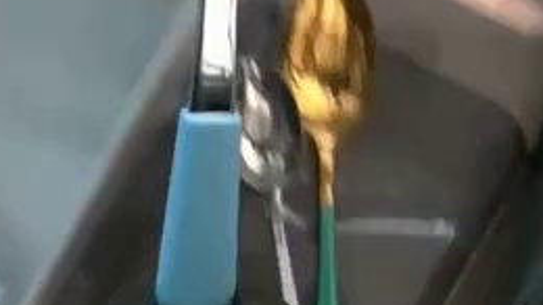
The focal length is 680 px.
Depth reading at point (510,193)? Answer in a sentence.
The estimated depth of point (510,193) from the camera is 30.7 centimetres.
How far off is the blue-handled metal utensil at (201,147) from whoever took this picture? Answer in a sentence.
Along the camera's viewing axis, the blue-handled metal utensil at (201,147) is 9.2 centimetres out.
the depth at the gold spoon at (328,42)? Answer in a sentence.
From the lens, the gold spoon at (328,42) is about 28.7 centimetres away.
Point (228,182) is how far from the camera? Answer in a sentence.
The range from the camera to point (228,182) is 9.4 centimetres.
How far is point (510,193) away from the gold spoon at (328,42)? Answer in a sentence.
In the real scene, point (510,193) and the gold spoon at (328,42) are separated by 10.0 centimetres, point to point.
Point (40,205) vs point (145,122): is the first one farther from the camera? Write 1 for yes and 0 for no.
1
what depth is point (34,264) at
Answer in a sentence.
In camera coordinates, point (34,264) has a depth of 28.7 centimetres.
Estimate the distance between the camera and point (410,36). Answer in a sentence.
Looking through the camera, point (410,36) is about 31.7 centimetres away.
